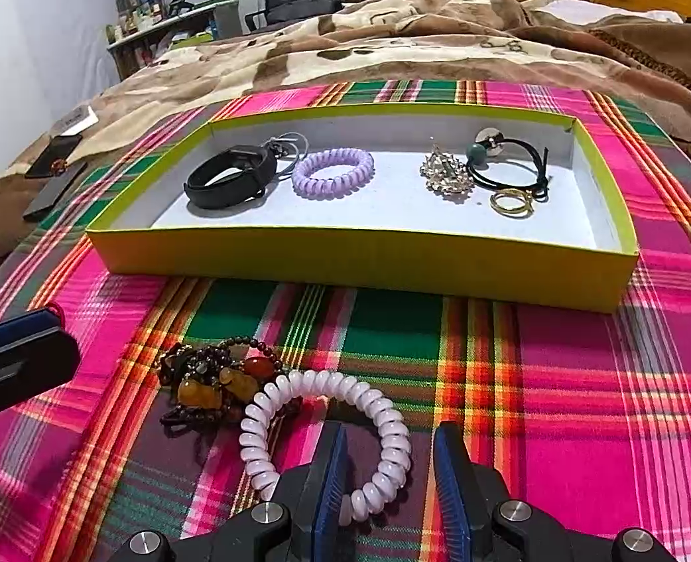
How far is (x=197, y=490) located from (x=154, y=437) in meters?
0.032

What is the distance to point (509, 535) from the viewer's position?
6.5cm

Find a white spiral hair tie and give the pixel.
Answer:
(284,398)

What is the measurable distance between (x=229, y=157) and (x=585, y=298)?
24.5 cm

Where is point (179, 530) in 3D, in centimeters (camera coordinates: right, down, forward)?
(-5.8, 8.0, 10.9)

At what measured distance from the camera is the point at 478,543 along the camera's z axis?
6.4cm

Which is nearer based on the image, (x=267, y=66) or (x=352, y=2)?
(x=267, y=66)

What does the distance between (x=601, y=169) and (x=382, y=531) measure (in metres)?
0.197

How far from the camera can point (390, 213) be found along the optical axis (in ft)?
0.701

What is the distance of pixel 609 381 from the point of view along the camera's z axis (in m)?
0.123

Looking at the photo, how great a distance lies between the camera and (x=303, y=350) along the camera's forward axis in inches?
6.24

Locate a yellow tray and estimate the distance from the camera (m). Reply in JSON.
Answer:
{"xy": [364, 272], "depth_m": 0.169}

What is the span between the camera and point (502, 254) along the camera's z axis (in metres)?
0.142

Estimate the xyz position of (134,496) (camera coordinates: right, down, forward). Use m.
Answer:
(-0.080, 0.075, 0.119)

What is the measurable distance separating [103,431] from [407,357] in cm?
13.1

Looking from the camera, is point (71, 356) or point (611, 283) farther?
point (611, 283)

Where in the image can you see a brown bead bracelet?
[218,378]

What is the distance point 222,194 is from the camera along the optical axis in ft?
0.791

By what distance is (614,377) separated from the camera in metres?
0.124

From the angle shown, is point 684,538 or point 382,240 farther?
point 382,240
